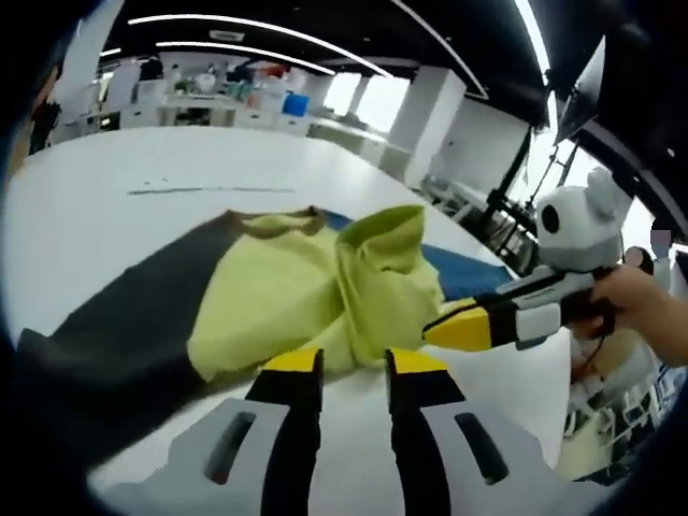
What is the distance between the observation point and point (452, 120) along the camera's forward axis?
3676 mm

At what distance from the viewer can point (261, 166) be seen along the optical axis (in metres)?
0.438

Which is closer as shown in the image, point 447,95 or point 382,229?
point 382,229

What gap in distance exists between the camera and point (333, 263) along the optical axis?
0.244 metres

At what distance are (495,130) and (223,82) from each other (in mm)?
6152

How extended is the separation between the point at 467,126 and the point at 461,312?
16.990 ft

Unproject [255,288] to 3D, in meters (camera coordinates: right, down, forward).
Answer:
(-0.084, 0.031, 0.182)

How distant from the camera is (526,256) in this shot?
150.2cm

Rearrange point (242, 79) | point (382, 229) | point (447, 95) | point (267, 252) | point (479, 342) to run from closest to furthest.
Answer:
point (479, 342)
point (382, 229)
point (267, 252)
point (447, 95)
point (242, 79)

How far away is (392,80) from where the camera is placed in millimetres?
4285

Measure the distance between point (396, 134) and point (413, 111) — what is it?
0.609 meters

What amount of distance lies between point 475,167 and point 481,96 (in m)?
1.708

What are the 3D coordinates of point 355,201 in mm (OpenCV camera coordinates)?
(4, -101, 442)

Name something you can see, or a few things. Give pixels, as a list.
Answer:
- dark grey sleeve (118,323)
- white counter (118,215)

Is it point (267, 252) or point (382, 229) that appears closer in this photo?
point (382, 229)

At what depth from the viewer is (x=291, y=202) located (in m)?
0.343

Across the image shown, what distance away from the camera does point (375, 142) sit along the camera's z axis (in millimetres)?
2765

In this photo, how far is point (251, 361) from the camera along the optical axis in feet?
0.393
